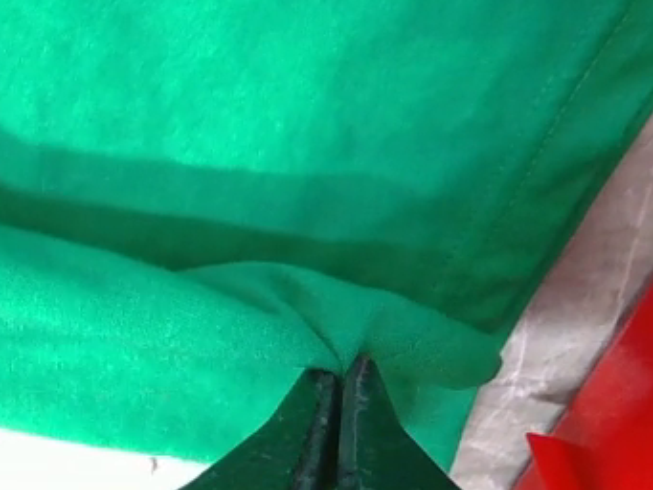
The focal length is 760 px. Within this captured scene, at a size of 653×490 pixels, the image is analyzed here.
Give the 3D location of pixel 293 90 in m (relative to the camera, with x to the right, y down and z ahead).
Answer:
(-0.006, -0.030, 0.152)

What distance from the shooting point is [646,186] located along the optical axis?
0.166 m

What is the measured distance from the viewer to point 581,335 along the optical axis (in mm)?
186

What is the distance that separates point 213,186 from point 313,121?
0.025 metres

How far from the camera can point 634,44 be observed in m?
0.149

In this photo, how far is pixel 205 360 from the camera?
6.85 inches

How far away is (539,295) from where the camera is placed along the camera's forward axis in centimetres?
17.9

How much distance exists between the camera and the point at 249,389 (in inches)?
7.08

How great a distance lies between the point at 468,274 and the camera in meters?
0.172

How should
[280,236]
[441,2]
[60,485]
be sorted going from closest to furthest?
[441,2]
[280,236]
[60,485]

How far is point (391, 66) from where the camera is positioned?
0.495 feet

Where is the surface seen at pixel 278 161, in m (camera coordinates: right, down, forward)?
(-0.010, -0.017, 0.159)

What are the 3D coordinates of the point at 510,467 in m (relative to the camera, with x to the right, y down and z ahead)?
(0.052, 0.063, 0.207)

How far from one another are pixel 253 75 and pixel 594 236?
85 mm

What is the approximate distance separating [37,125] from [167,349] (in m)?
0.054

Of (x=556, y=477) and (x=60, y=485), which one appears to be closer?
(x=556, y=477)

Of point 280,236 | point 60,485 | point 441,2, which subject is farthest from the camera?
point 60,485

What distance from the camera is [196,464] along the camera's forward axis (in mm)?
198

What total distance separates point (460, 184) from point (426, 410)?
5.9 cm

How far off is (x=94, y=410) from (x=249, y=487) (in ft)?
0.369

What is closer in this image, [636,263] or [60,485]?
[636,263]

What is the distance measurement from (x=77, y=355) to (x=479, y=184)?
0.099 m
